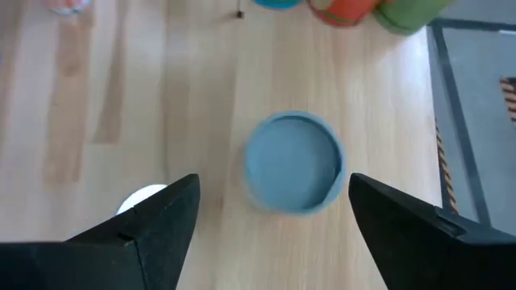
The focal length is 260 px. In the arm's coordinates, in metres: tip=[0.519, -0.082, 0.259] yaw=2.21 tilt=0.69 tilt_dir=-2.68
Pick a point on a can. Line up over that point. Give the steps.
Can: pixel (293, 174)
Where the gripper would land: (262, 201)
Error right in the picture ≈ 0.020 m
Error up in the picture ≈ 0.018 m
Picture right, in the arm's axes = (cos(yaw), sin(yaw)) = (cos(2.21), sin(2.21)) = (-0.597, 0.803)
Picture up, in the arm's axes = (-sin(yaw), cos(yaw)) = (-0.803, -0.597)
Move = error right × picture right + error up × picture up = 0.020 × (-0.597, 0.803) + 0.018 × (-0.803, -0.597) = (-0.026, 0.005) m
Target = tip + move = (0.519, -0.082) + (-0.026, 0.005) = (0.493, -0.077) m
Length of the move = √((-0.026)² + 0.005²) = 0.026 m
Lined up before the move (within 0.02 m)? 0.026 ≥ 0.02, so no
